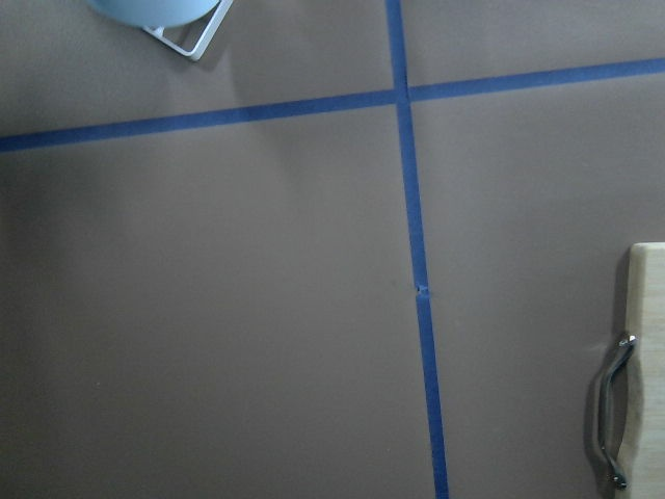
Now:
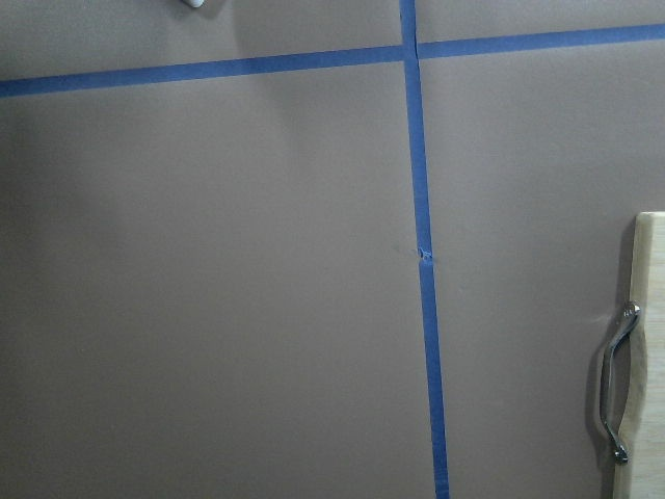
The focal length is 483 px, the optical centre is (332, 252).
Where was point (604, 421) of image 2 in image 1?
[602, 447]
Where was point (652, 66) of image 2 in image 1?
[642, 99]
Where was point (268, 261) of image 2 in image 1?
[270, 299]
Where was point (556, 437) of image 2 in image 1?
[555, 463]
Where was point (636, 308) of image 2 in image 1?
[631, 338]
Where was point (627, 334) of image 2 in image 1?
[623, 363]
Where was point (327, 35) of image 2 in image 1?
[321, 82]
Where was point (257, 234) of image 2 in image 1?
[258, 273]
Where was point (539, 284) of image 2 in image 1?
[535, 315]
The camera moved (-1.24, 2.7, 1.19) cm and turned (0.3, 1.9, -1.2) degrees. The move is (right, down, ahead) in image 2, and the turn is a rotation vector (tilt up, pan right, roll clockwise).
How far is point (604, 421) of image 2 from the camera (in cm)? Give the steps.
In image 1: (602, 447)
Lens distortion: small
Corrected for the turn = (602, 447) rotated by (-0.3, -1.9, 1.2) degrees = (578, 452)
Disparity in y = 452 - 421 = 31 px
Pixels from centre = 452 - 252 = 200 px
Depth = (focal length × move down - pixels from centre × move ahead) / disparity = (483 × 2.7 - 200 × 1.19) / 31 = (1304.1 - 238) / 31 = 1066.1 / 31 = 34.4 cm
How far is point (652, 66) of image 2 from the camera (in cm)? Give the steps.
In image 1: (642, 99)
Lens distortion: small
Corrected for the turn = (642, 99) rotated by (-0.3, -1.9, 1.2) degrees = (622, 111)
Disparity in y = 111 - 66 = 45 px
Pixels from centre = 111 - 252 = -141 px
Depth = (focal length × move down - pixels from centre × move ahead) / disparity = (483 × 2.7 - (-141) × 1.19) / 45 = (1304.1 - (-167.79)) / 45 = 1471.89 / 45 = 32.7 cm
